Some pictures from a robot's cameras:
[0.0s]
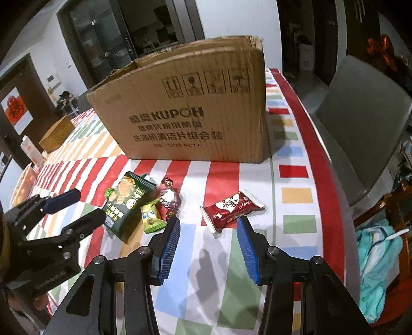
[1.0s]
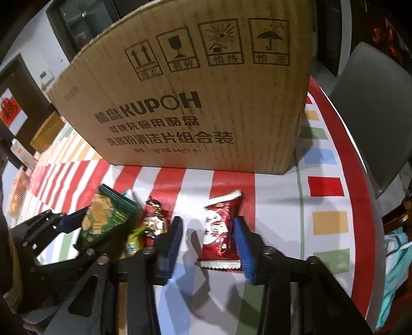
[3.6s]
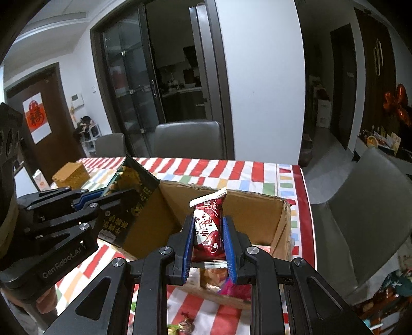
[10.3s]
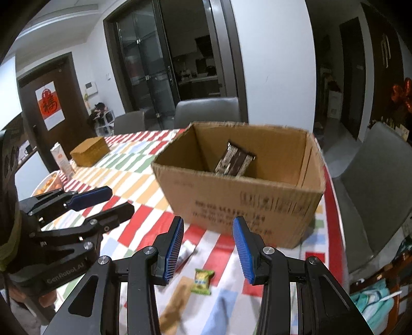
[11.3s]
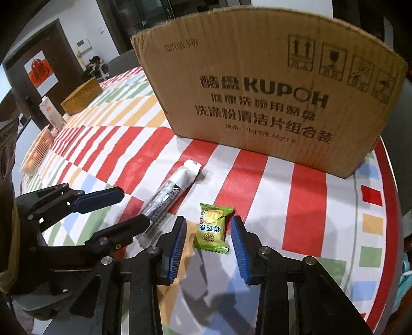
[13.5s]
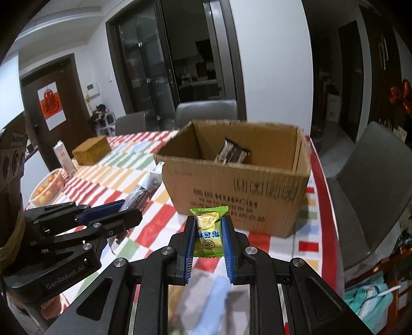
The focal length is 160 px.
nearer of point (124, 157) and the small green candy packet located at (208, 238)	the small green candy packet located at (208, 238)
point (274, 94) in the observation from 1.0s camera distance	69 mm
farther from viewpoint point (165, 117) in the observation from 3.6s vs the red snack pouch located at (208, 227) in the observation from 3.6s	point (165, 117) in the observation from 3.6s
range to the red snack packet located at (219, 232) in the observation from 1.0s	113 mm
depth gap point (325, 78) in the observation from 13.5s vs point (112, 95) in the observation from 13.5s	487 mm
